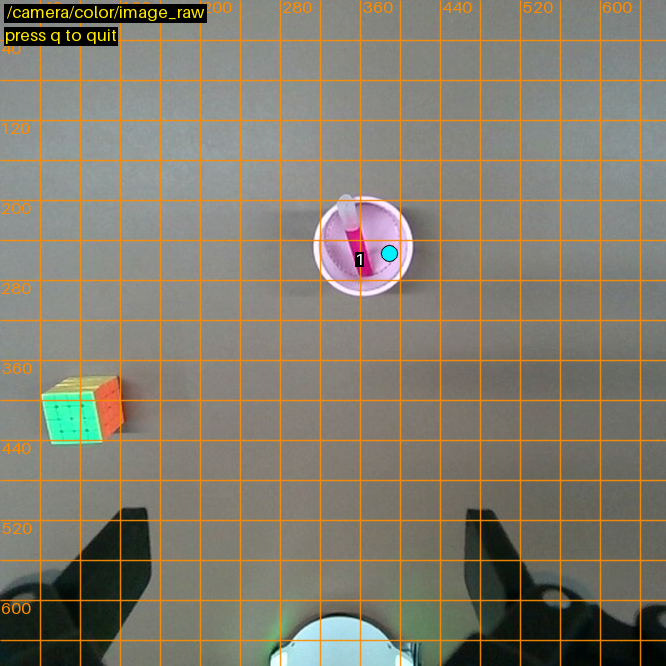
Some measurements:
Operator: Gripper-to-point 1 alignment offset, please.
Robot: You point straight at point 1 after moving 2.4 inches to the right and 4.6 inches up.
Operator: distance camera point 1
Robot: From the lens, point 1 is about 22.6 inches away.
